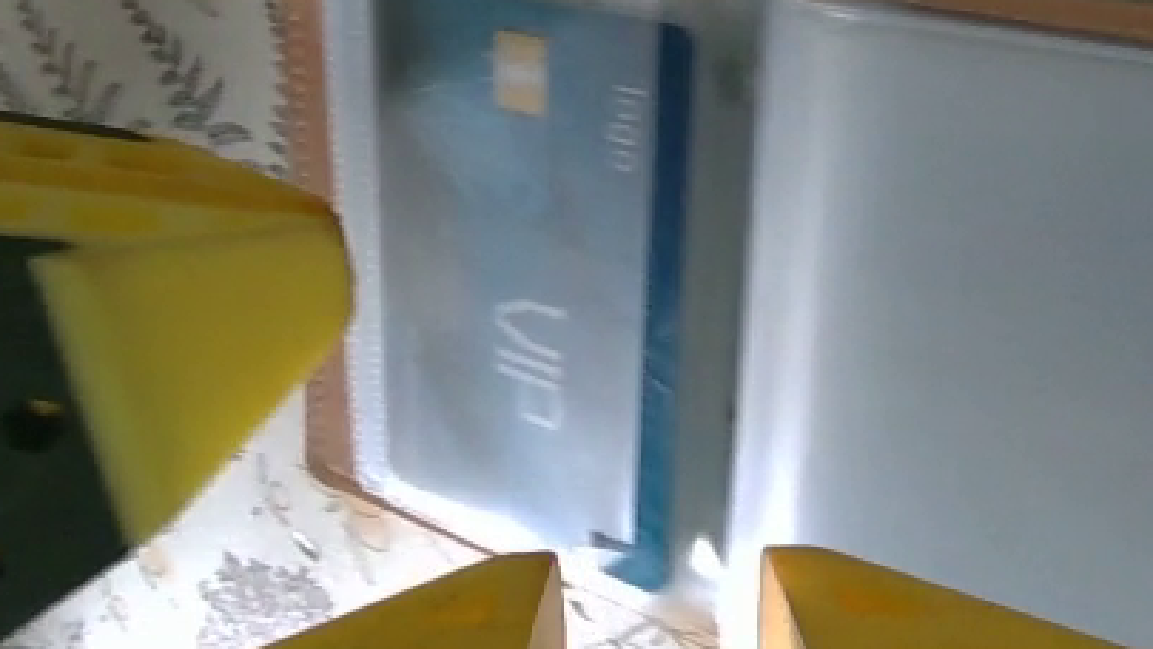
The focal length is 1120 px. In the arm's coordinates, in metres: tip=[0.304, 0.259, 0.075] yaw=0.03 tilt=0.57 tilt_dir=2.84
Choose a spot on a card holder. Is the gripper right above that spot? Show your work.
Card holder: pixel (1080, 343)
Going straight down, the gripper lands at: (874, 374)
Error right in the picture ≈ 0.023 m
Error up in the picture ≈ 0.008 m
Picture right, in the arm's axes = (cos(yaw), sin(yaw)) = (cos(0.03), sin(0.03)) = (1.000, 0.030)
Picture up, in the arm's axes = (-sin(yaw), cos(yaw)) = (-0.030, 1.000)
Move = error right × picture right + error up × picture up = 0.023 × (1.000, 0.030) + 0.008 × (-0.030, 1.000) = (0.023, 0.009) m
Goal = tip + move = (0.304, 0.259) + (0.023, 0.009) = (0.327, 0.268) m
Length of the move = √(0.023² + 0.009²) = 0.025 m
Lined up (within 0.02 m)? 0.025 ≥ 0.02, so no
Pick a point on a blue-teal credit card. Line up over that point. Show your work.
Blue-teal credit card: pixel (530, 115)
Going straight down, the gripper lands at: (874, 374)
Error right in the picture ≈ -0.049 m
Error up in the picture ≈ 0.028 m
Picture right, in the arm's axes = (cos(yaw), sin(yaw)) = (cos(0.03), sin(0.03)) = (1.000, 0.030)
Picture up, in the arm's axes = (-sin(yaw), cos(yaw)) = (-0.030, 1.000)
Move = error right × picture right + error up × picture up = -0.049 × (1.000, 0.030) + 0.028 × (-0.030, 1.000) = (-0.050, 0.027) m
Goal = tip + move = (0.304, 0.259) + (-0.050, 0.027) = (0.254, 0.286) m
Length of the move = √((-0.050)² + 0.027²) = 0.057 m
Lined up before moving (within 0.02 m)? 0.057 ≥ 0.02, so no
